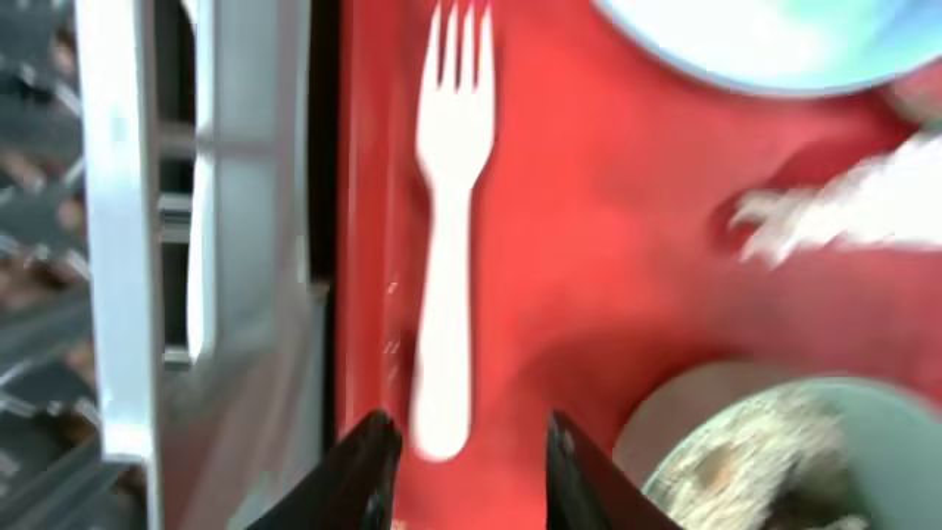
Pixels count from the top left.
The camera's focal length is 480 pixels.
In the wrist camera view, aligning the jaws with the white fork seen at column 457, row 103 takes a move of 0.5 cm to the left and 5.0 cm up.
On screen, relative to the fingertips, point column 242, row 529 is lower.
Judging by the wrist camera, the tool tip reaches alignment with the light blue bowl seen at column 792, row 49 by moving up.
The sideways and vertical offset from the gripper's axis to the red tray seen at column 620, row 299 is 5.7 cm to the right and 2.0 cm down.
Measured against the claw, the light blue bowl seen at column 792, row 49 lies right.
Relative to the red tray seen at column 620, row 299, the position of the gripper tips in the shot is lower.
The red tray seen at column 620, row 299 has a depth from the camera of 18.4 cm.
